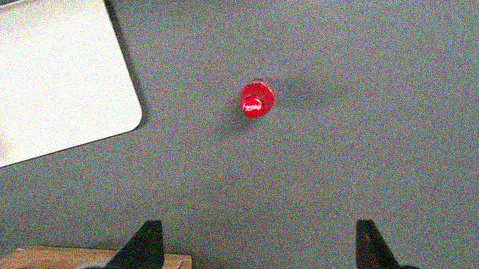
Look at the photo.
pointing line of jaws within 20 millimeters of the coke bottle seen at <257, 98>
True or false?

False

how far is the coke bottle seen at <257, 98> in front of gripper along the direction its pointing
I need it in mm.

294

